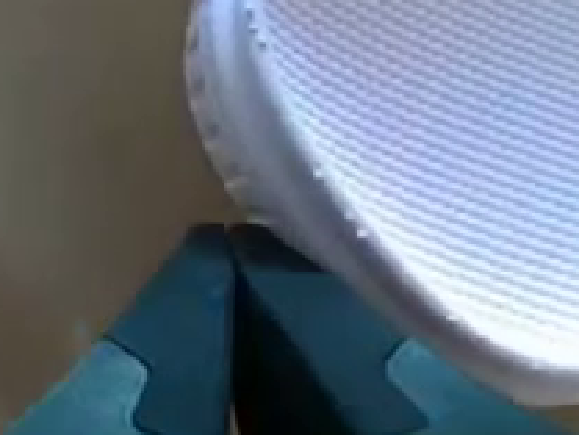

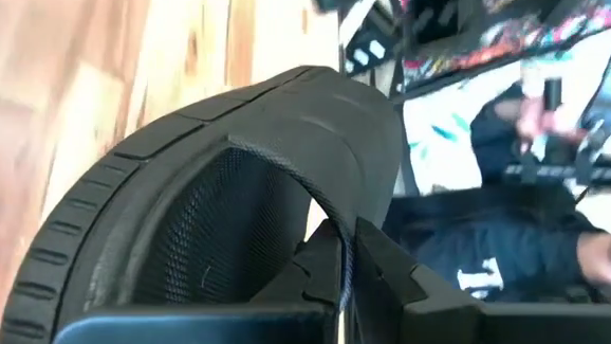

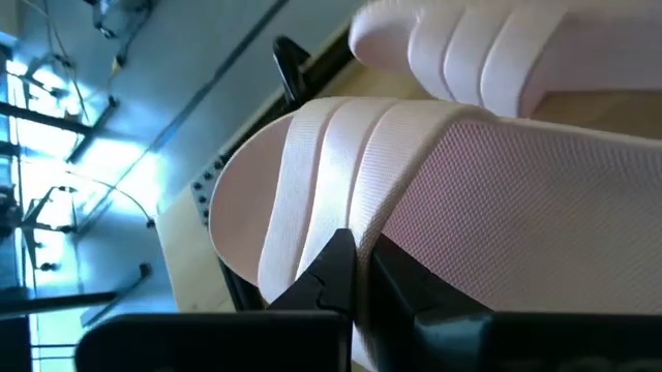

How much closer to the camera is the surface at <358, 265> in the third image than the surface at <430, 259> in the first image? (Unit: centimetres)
2.0 cm
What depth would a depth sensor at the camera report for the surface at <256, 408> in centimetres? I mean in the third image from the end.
9.0 cm
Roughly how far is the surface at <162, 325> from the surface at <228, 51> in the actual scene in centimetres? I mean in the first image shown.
3.7 cm
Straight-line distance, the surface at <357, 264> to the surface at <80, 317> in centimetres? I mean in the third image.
267.5 cm
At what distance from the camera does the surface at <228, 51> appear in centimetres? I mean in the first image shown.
10.1 cm
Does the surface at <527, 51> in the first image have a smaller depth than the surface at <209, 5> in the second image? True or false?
True
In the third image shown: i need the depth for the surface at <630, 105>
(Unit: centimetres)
21.8 cm
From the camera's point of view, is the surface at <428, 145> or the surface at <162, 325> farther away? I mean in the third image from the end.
The surface at <428, 145>
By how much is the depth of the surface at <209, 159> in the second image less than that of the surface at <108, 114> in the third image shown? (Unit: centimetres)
218.8 cm
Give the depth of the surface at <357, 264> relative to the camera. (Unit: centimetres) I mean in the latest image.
8.4 cm
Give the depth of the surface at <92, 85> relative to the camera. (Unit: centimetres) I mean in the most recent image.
238.9 cm
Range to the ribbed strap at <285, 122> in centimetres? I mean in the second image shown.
10.9 cm
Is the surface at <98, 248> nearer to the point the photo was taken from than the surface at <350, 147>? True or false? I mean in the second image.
True
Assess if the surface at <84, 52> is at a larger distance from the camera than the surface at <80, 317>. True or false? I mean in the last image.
True
